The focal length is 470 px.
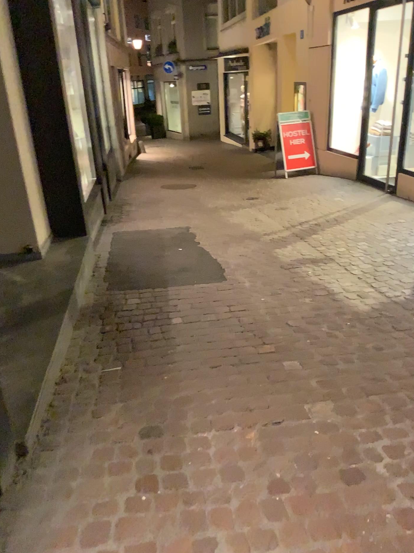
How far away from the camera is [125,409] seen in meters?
2.23

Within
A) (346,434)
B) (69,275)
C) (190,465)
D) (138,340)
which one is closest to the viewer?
(190,465)

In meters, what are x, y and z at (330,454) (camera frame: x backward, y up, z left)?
(-1.90, -0.71, -0.49)

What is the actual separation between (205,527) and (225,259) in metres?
3.01

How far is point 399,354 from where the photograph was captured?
8.67 feet

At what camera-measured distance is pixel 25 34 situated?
12.5ft

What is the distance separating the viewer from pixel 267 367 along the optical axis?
256cm

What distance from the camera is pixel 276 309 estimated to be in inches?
130

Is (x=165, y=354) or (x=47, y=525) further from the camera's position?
(x=165, y=354)

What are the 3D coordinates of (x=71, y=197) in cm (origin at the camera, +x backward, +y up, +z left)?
(-439, 73, 125)

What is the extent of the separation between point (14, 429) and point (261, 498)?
1.10 m

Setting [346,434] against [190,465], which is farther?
[346,434]

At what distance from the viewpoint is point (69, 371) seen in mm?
2595

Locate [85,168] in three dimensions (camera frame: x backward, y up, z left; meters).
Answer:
(-4.95, 1.13, 1.28)

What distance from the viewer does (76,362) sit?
2694mm

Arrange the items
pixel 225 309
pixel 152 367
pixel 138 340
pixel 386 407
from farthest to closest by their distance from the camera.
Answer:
pixel 225 309
pixel 138 340
pixel 152 367
pixel 386 407

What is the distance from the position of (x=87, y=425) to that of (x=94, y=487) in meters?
0.40

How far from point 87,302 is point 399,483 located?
245 cm

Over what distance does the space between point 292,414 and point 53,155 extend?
323 centimetres

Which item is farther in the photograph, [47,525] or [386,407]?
[386,407]

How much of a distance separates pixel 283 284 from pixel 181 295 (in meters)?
0.81

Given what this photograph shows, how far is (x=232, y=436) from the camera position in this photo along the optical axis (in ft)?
6.62

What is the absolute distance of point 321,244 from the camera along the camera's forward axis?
4722mm
